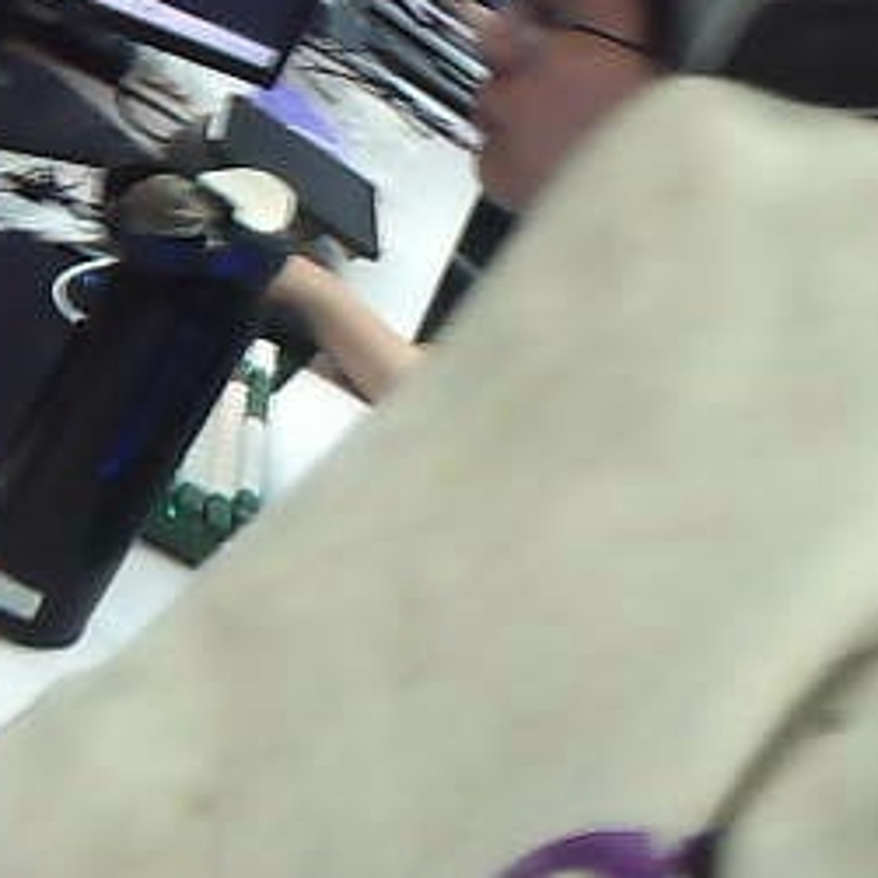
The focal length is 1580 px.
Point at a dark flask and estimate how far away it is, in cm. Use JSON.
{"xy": [127, 397], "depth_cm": 74.5}
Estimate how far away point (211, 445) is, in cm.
105.3
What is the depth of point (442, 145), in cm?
260.1
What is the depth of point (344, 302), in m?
1.36
